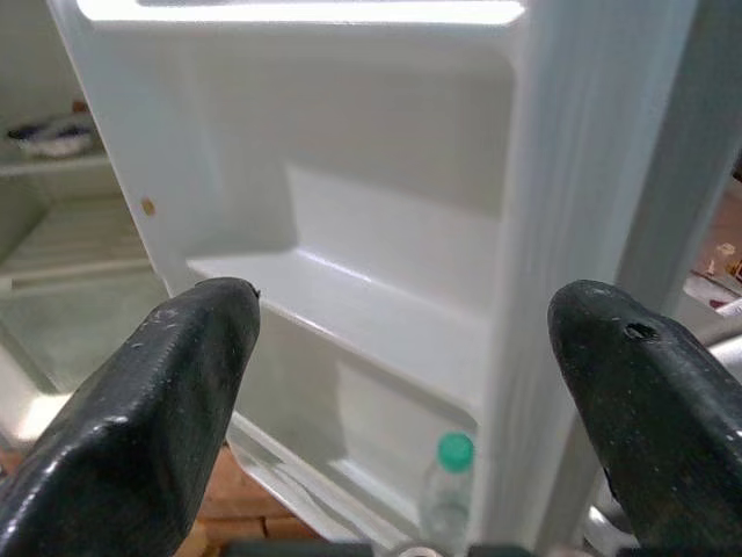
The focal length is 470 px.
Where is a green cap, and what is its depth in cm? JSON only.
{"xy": [455, 446], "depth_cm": 37.9}
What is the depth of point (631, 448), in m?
0.07
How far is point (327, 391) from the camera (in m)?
0.54
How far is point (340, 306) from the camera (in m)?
0.36
